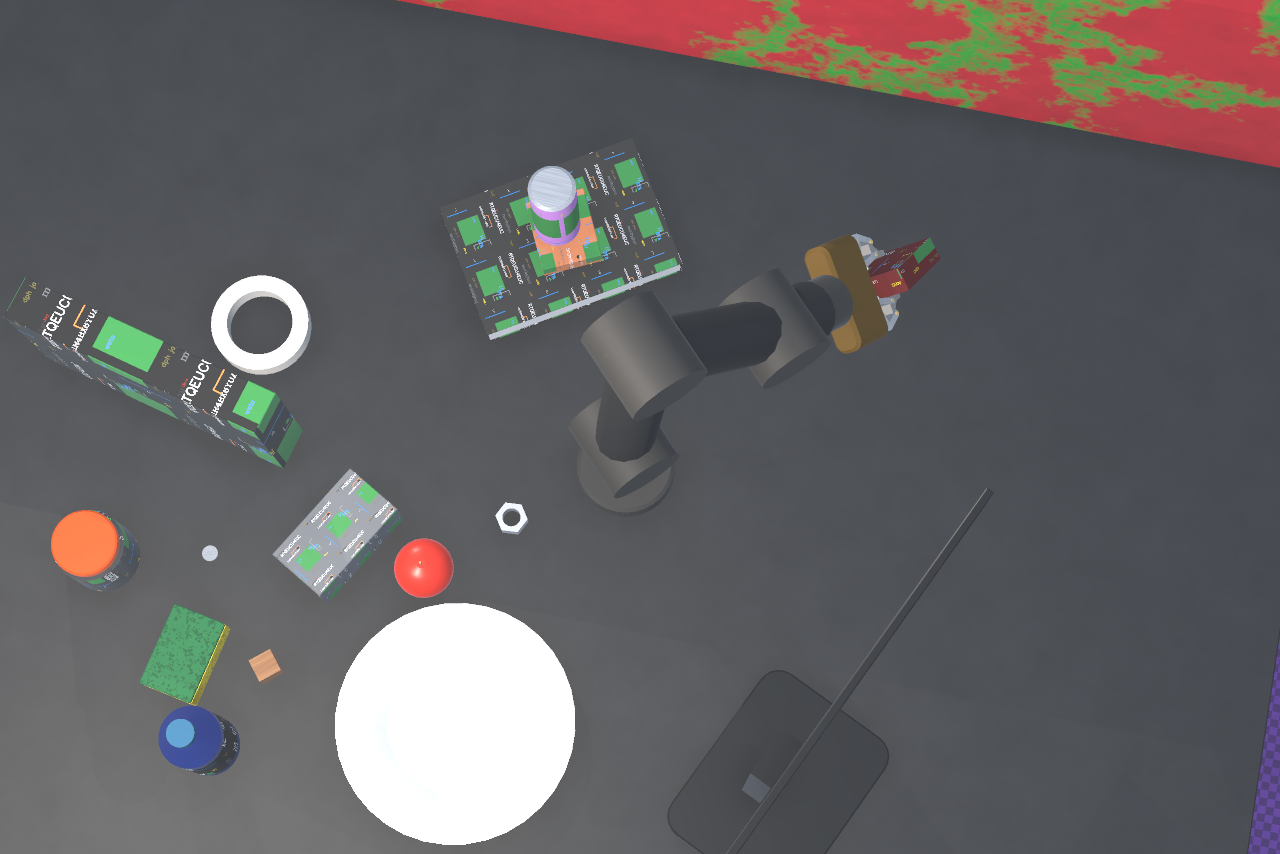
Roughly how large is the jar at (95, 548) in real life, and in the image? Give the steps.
Physical size ≈ 7.7 cm
Edge pixels: (75, 579), (115, 520)
Apparent size = √((115 − 75)² + (579 − 520)²) = 71 px
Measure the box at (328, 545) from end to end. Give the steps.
Physical size ≈ 12.8 cm
Edge pixels: (300, 578), (377, 492)
Apparent size = √((377 − 300)² + (578 − 492)²) = 115 px
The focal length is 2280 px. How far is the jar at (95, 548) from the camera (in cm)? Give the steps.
Depth = focal length × physical size ÷ apparent size = 2280 × 7.7 ÷ 71 = 247.3 cm
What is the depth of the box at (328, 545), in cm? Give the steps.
Depth = focal length × physical size ÷ apparent size = 2280 × 12.8 ÷ 115 = 253.8 cm
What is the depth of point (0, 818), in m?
2.534
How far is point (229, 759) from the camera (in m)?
2.513
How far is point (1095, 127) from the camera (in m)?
2.678
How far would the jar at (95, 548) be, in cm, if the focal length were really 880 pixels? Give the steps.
Depth = focal length × physical size ÷ apparent size = 880 × 7.7 ÷ 71 = 95.4 cm
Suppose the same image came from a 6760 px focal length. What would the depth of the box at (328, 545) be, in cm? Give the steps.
Depth = focal length × physical size ÷ apparent size = 6760 × 12.8 ÷ 115 = 752.4 cm
